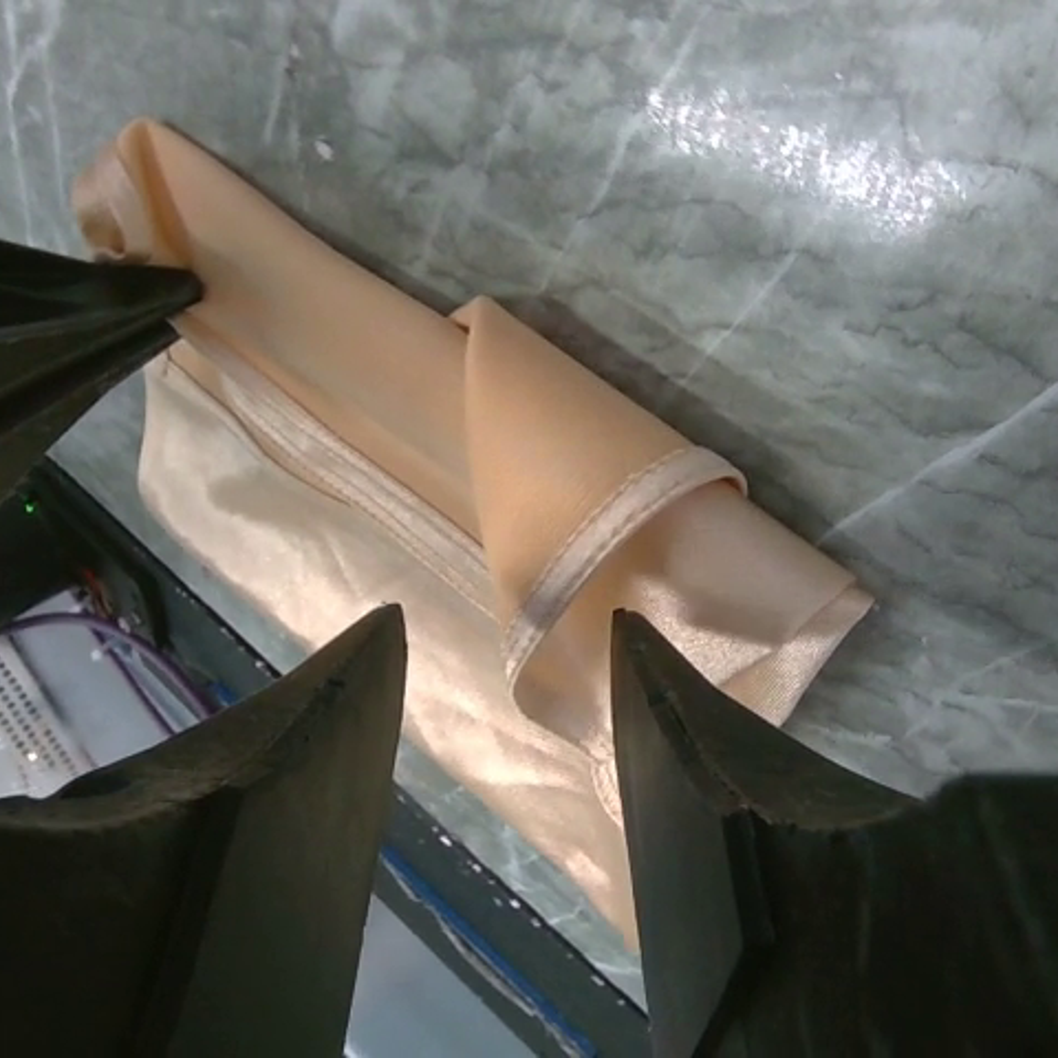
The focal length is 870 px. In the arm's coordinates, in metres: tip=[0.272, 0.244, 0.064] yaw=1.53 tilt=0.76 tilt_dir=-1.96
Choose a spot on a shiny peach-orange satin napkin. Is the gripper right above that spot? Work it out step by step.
Shiny peach-orange satin napkin: at (353, 450)
Going straight down, the gripper lands at: (538, 606)
Gap right in the image: about -0.091 m
Gap up in the image: about -0.019 m, after correcting for the viewing angle (in raw pixels, the point is above the landing spot)
Image right, in the arm's axes = (cos(yaw), sin(yaw)) = (cos(1.53), sin(1.53)) = (0.041, 0.999)
Image up, in the arm's axes = (-sin(yaw), cos(yaw)) = (-0.999, 0.041)
Move = gap right * image right + gap up * image up = -0.091 * (0.041, 0.999) + (-0.019) * (-0.999, 0.041) = (0.015, -0.092) m
Goal = tip + move = (0.272, 0.244) + (0.015, -0.092) = (0.287, 0.152) m
Distance to move = sqrt(0.015^2 + (-0.092)^2) = 0.093 m
Lined up (within 0.02 m)? 0.093 >= 0.02, so no
